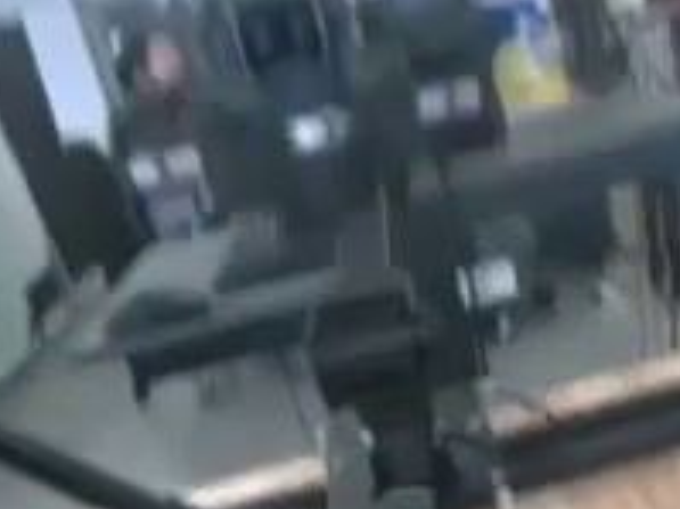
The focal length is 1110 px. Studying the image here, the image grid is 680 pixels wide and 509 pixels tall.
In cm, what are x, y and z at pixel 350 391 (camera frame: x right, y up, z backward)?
(0.9, -9.1, -73.0)

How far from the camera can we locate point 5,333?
5.17 m

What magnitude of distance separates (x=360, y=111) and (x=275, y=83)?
0.169 ft

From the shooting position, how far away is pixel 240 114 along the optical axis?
51.5cm

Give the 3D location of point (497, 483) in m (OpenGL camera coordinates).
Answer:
(0.107, -0.154, -0.728)

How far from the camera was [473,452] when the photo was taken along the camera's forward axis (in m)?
0.73

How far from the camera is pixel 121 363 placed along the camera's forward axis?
1250 millimetres

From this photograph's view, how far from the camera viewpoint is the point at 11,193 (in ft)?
17.13

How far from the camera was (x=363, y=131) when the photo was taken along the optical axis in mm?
527

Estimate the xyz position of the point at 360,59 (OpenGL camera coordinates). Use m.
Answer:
(0.012, 0.092, -0.537)

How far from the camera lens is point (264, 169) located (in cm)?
51.6

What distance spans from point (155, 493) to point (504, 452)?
0.793 ft

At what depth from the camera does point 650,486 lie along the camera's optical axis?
2.290 feet

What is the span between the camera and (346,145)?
537mm
